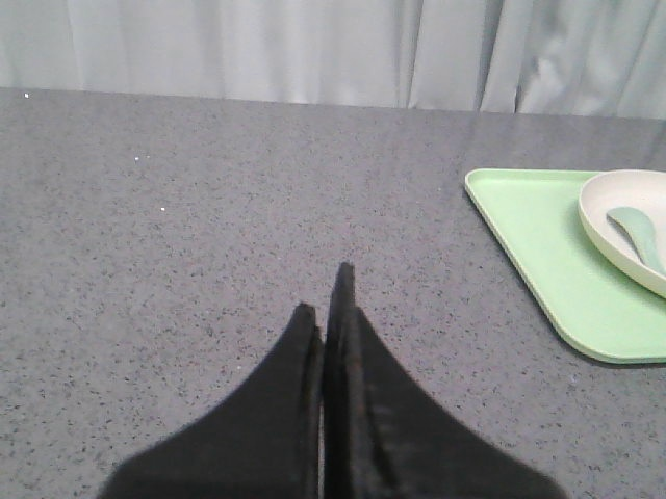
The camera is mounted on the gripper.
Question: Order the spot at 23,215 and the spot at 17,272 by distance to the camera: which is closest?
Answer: The spot at 17,272

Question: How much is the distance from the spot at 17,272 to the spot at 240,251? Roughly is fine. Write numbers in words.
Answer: Sixteen centimetres

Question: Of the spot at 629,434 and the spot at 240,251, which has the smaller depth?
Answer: The spot at 629,434

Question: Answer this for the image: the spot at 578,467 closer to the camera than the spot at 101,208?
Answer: Yes

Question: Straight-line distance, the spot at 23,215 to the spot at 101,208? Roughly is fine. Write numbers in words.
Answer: Six centimetres

